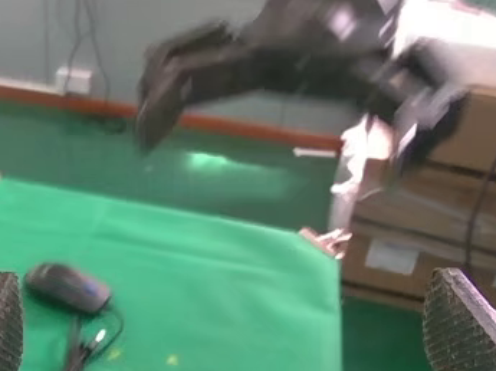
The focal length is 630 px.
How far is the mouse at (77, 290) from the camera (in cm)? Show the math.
True size ≈ 9.2 cm
Edge pixels: (27, 272), (107, 302)
Size in the image = √((107 − 27)² + (302 − 272)²) = 85 px
Distance = focal length × true size ÷ size in the image = 630 × 9.2 ÷ 85 = 68.2 cm
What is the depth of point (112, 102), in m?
3.01
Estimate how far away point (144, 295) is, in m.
0.69
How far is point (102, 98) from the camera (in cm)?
301.6
